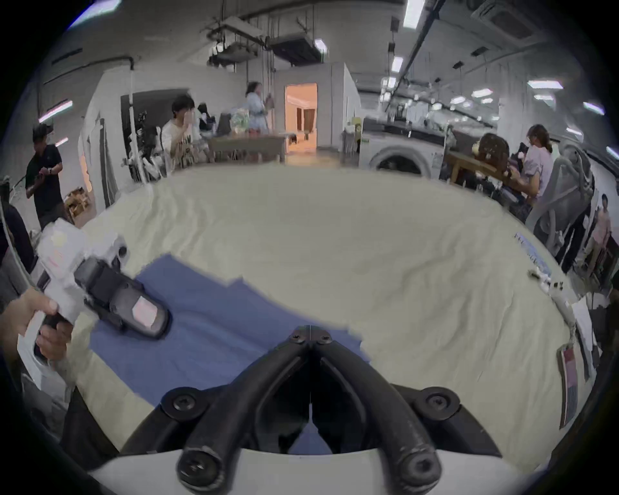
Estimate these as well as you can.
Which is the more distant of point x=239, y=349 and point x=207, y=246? point x=207, y=246
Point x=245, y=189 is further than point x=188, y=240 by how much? approx. 22.9 cm
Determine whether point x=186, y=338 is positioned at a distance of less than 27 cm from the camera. yes
